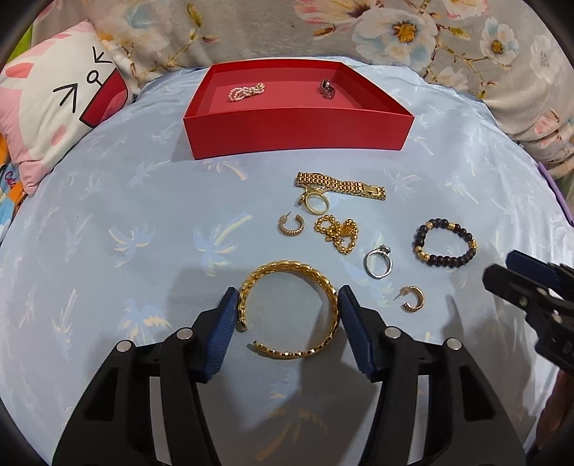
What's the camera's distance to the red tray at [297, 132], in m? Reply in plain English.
The range from the camera to the red tray at [297, 132] is 0.198 m.

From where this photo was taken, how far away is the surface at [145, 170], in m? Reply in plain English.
From the lens, the surface at [145, 170] is about 0.195 m away.

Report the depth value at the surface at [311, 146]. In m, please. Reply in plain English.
The depth of the surface at [311, 146] is 0.216 m.

